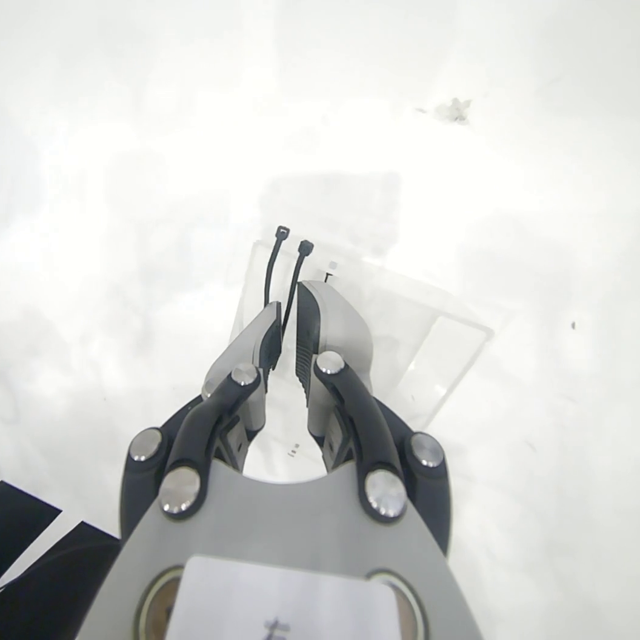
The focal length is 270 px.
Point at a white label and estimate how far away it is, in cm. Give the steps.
Position in the image: (223, 599)
Endpoints: (177, 597), (394, 597)
Apparent span = 394 − 177 = 217 px
Actual span ≈ 3.6 cm
Distance = focal length × actual span / apparent span = 270 × 3.6 / 217 = 4.5 cm
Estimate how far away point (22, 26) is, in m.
0.152
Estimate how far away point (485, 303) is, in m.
0.126
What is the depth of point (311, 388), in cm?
8.8
